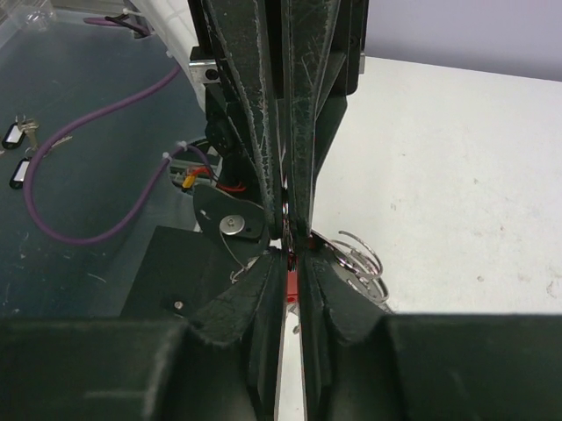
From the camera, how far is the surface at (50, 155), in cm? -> Approximately 51.7 centimetres.
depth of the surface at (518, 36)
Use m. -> Somewhere near 0.556 metres.
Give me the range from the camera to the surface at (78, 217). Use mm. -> Depth: 465 millimetres.
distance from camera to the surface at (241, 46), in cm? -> Roughly 11.7 centimetres from the viewpoint.
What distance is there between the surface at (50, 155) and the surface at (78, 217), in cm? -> approx 11.5 centimetres
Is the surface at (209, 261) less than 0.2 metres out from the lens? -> Nope
